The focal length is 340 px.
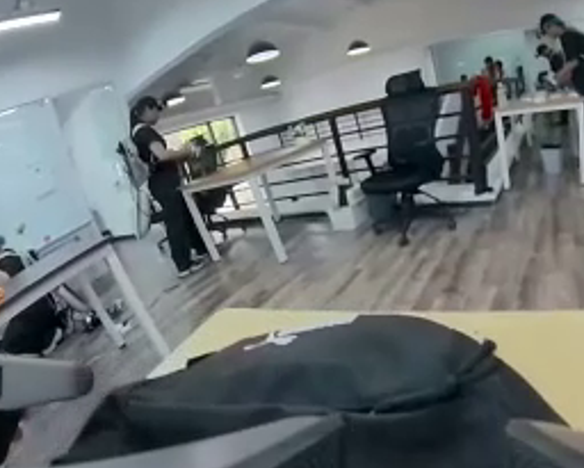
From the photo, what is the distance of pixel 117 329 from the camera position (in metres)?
2.563

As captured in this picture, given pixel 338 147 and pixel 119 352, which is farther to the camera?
pixel 338 147

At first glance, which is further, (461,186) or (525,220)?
(461,186)

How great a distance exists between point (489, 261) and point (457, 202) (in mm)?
1080

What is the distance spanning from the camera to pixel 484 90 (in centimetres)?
255.2

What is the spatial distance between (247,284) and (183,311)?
508mm

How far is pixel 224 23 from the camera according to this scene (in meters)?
3.414

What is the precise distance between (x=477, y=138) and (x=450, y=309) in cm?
169.8

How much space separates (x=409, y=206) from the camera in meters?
2.481

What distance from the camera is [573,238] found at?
155.9cm

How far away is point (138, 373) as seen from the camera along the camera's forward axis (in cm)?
211.2

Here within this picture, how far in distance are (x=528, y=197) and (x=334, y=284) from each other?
69.02 inches

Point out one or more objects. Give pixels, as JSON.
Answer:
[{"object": "backpack", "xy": [336, 361]}]

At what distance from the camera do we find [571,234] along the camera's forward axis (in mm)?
1610

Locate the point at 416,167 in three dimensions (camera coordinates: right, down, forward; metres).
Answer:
(0.873, -0.495, 2.372)

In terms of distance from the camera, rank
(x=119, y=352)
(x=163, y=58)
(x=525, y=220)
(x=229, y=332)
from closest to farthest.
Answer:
1. (x=229, y=332)
2. (x=525, y=220)
3. (x=119, y=352)
4. (x=163, y=58)

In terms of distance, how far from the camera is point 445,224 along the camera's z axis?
239.7 centimetres

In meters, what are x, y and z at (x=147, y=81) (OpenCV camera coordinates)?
(-1.969, -1.939, 4.549)
